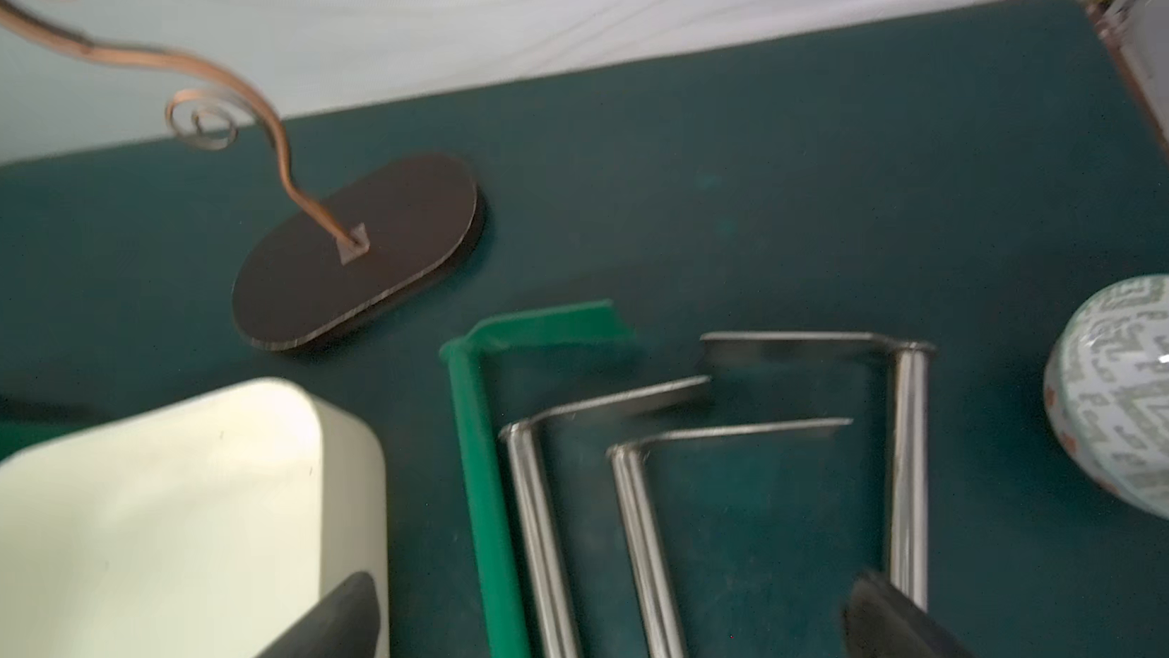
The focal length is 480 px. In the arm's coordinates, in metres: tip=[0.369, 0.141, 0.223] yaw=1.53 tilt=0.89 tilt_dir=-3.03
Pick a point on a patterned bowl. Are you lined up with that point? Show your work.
Patterned bowl: pixel (1158, 362)
Spot straight below the gripper: (669, 573)
Error right in the image ≈ 0.243 m
Error up in the image ≈ 0.092 m
Image right, in the arm's axes = (cos(yaw), sin(yaw)) = (cos(1.53), sin(1.53)) = (0.041, 0.999)
Image up, in the arm's axes = (-sin(yaw), cos(yaw)) = (-0.999, 0.041)
Move = error right * image right + error up * image up = 0.243 * (0.041, 0.999) + 0.092 * (-0.999, 0.041) = (-0.082, 0.247) m
New position = tip + move = (0.369, 0.141) + (-0.082, 0.247) = (0.287, 0.388) m
Distance to move = sqrt((-0.082)^2 + 0.247^2) = 0.260 m
Lined up (within 0.02 m)? 0.260 >= 0.02, so no
